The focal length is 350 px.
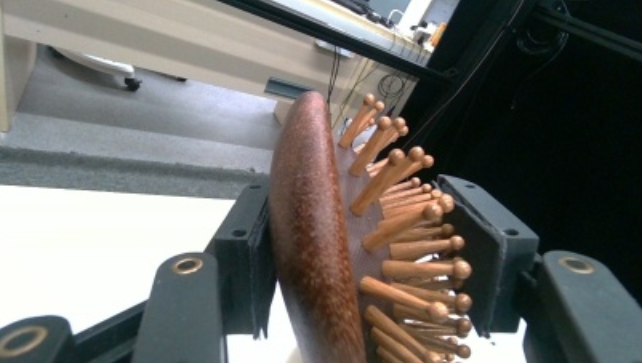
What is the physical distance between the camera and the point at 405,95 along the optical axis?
159.9 cm

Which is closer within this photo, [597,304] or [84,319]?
[597,304]

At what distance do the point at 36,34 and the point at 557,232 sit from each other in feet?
5.655

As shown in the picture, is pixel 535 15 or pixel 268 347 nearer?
pixel 268 347

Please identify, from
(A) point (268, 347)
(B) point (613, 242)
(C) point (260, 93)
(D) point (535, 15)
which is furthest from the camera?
(C) point (260, 93)

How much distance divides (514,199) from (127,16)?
1434 mm

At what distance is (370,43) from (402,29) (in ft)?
1.864

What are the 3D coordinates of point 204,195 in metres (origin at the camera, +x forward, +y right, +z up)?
(1.291, -0.433, -0.054)

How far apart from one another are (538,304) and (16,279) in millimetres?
282

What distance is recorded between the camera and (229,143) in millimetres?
1633

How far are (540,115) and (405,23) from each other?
0.782 m

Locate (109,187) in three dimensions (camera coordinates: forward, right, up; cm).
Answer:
(113.0, -68.7, -2.1)

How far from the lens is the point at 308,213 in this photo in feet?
0.239

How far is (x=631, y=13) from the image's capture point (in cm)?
97.8

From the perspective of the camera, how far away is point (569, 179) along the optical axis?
1.116 metres

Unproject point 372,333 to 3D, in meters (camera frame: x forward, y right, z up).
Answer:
(0.088, 0.013, -0.039)

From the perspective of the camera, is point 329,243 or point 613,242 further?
point 613,242

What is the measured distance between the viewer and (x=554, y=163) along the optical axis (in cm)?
115.7

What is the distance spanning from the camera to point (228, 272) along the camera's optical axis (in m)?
0.079

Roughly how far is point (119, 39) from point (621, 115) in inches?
60.38

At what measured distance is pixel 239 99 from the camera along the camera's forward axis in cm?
203.4

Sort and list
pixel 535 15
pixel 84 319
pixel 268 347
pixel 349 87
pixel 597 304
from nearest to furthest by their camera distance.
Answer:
1. pixel 597 304
2. pixel 84 319
3. pixel 268 347
4. pixel 535 15
5. pixel 349 87

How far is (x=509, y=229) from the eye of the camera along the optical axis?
8.3 cm
